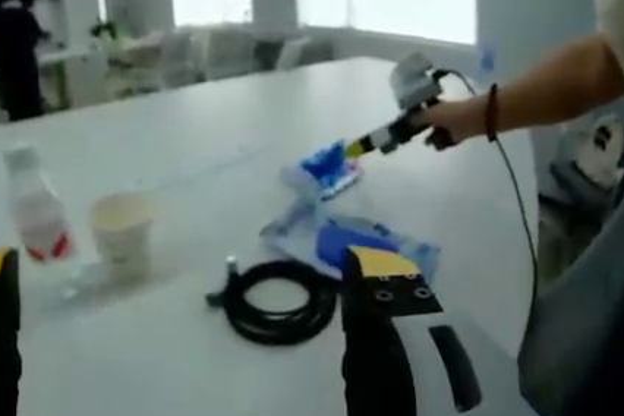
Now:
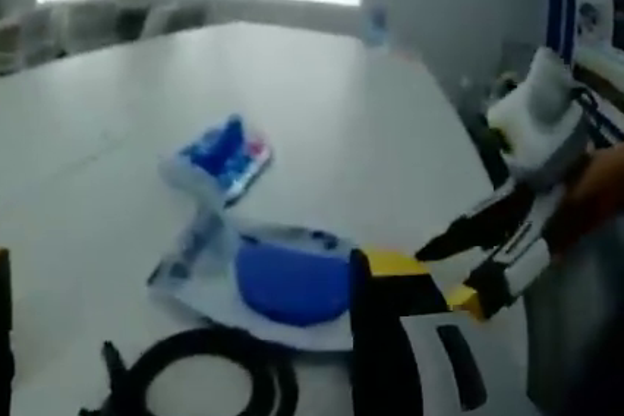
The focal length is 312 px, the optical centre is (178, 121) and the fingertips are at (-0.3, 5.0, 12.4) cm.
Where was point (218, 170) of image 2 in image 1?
[321, 176]
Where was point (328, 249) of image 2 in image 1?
[382, 236]
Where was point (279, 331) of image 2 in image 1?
[335, 272]
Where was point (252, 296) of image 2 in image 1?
[322, 253]
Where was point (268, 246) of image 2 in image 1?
[342, 228]
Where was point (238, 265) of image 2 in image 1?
[318, 235]
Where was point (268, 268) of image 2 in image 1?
[337, 240]
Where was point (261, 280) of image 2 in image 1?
[330, 245]
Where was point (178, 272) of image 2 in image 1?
[280, 231]
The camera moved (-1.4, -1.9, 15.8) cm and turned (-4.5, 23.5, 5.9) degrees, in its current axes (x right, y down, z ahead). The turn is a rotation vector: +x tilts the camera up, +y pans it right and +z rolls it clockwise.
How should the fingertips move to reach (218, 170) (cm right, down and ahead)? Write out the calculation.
In image 1: (321, 176)
Lens distortion: too large to triangulate
Estimated depth ≈ 35.7 cm
Right of the camera ≈ 4.7 cm
Down from the camera ≈ 5.7 cm
Offset = (right, down, depth) − fingertips = (4.7, 5.7, 35.7) − (-0.3, 5.0, 12.4) = (5.0, 0.7, 23.3) cm
Between the fingers? no
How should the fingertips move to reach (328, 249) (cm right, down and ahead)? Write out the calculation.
In image 1: (382, 236)
Lens distortion: too large to triangulate
Estimated depth ≈ 23.6 cm
Right of the camera ≈ 13.3 cm
Down from the camera ≈ 11.4 cm
Offset = (right, down, depth) − fingertips = (13.3, 11.4, 23.6) − (-0.3, 5.0, 12.4) = (13.6, 6.4, 11.2) cm
Between the fingers? no
